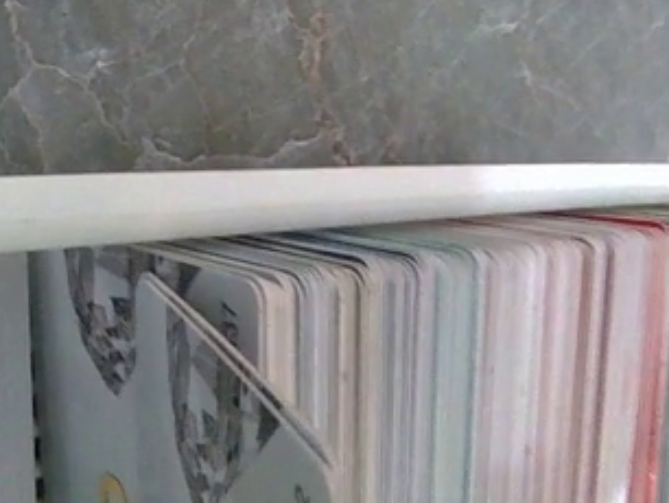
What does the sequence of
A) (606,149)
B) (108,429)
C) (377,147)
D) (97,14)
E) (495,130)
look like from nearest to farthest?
(108,429), (97,14), (377,147), (495,130), (606,149)

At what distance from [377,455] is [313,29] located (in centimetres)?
8.8

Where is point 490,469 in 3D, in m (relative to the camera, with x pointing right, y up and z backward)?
(0.024, -0.033, -0.131)

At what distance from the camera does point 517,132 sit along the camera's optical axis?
210mm

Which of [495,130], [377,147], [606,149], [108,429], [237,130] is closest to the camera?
[108,429]

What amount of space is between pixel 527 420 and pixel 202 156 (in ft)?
0.239

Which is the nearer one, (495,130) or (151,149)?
(151,149)

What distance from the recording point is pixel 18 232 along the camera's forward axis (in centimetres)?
9.4

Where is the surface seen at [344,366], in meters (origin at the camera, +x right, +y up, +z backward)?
(0.001, -0.015, -0.108)

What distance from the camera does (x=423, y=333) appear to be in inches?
4.59

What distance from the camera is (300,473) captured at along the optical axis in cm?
7.2

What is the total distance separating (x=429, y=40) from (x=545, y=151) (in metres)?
0.050

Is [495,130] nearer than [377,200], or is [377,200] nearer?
[377,200]

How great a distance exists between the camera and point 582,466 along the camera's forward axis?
0.482 feet

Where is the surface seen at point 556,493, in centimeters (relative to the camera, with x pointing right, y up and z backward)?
(3.7, -4.0, -14.3)

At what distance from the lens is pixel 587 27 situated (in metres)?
0.220

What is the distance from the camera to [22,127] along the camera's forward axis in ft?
0.437

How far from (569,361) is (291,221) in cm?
5.3

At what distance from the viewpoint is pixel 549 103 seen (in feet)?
0.709

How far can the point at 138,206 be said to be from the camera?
0.104 metres

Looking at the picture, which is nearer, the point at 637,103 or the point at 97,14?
the point at 97,14

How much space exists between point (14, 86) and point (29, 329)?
3.8cm

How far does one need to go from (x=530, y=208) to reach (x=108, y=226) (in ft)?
0.269
